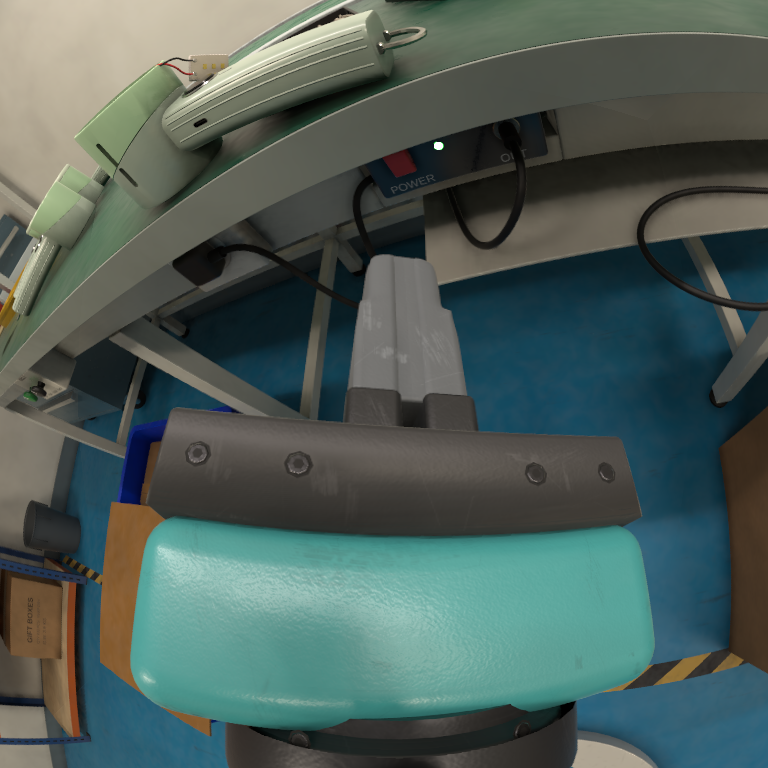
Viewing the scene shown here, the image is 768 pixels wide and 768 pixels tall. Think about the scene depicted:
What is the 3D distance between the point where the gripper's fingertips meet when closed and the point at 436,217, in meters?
0.182

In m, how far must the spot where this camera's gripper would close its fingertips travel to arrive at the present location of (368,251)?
0.173

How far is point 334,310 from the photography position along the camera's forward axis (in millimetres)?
1179

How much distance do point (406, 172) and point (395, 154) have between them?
0.69 inches

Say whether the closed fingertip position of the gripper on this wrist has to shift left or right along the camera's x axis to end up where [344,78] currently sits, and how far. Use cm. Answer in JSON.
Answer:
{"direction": "left", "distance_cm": 1.8}

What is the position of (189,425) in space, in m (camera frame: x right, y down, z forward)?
(-0.035, 0.007, 0.064)

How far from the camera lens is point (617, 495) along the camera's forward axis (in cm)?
6.7

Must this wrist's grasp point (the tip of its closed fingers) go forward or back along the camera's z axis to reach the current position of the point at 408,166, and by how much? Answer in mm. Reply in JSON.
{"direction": "forward", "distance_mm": 77}

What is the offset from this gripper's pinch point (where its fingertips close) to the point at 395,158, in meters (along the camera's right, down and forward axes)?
(0.004, -0.102, 0.070)

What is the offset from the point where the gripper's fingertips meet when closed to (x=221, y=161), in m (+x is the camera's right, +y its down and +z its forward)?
(-0.083, -0.082, 0.031)

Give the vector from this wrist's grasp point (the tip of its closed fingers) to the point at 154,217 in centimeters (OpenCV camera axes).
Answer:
(-12.8, -6.3, 4.6)

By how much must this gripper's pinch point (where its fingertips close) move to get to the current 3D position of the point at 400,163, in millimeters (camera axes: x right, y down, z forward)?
(7, -101, 74)

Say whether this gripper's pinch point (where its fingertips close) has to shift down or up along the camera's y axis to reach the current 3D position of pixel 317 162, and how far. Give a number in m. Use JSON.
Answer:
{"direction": "up", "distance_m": 0.067}

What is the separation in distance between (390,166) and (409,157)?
13 millimetres

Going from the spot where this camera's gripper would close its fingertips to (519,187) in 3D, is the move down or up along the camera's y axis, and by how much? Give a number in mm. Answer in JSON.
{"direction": "up", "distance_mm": 68}

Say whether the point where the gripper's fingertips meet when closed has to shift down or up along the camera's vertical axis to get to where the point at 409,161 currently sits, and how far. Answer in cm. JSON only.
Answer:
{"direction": "up", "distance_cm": 10.2}

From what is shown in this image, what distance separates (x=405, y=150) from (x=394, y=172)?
1.8cm

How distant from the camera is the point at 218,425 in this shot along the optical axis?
0.065 m

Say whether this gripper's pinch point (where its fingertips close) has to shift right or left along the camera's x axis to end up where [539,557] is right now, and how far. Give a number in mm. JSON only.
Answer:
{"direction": "right", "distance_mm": 23}

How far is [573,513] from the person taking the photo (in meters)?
0.064
